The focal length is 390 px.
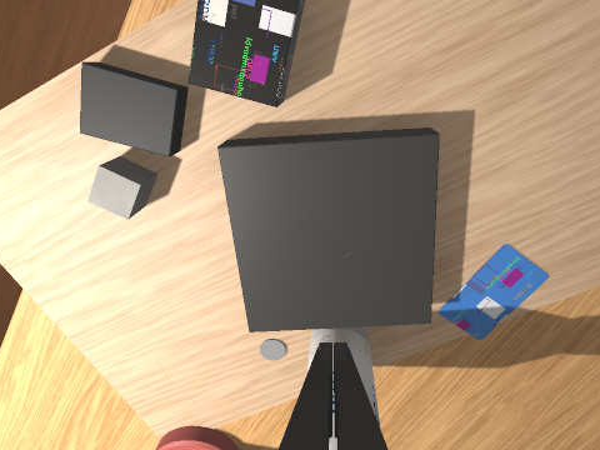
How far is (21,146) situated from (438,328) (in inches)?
14.67

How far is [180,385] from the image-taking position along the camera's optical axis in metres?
0.40

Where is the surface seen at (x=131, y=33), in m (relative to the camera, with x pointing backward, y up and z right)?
(-0.280, 0.131, -0.114)

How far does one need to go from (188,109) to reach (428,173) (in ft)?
0.59

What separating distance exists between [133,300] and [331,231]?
7.75 inches

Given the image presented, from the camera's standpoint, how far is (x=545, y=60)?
262 millimetres

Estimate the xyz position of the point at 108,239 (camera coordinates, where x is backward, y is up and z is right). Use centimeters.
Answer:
(-34.4, -1.2, -15.9)

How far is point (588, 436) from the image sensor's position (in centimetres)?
39.3

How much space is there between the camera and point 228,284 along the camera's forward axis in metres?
0.35

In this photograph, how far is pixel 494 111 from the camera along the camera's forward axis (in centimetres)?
27.8

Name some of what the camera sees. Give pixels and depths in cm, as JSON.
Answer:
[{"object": "box", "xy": [334, 228], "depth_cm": 29.2}, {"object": "coin", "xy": [273, 349], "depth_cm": 37.4}, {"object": "block", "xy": [121, 186], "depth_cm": 29.2}, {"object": "card", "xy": [494, 293], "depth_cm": 33.4}]

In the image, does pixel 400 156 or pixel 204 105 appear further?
pixel 204 105

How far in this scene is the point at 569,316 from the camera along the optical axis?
1.114 ft

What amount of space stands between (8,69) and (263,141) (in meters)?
1.15

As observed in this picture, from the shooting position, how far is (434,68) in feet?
0.89

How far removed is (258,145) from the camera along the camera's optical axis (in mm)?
274
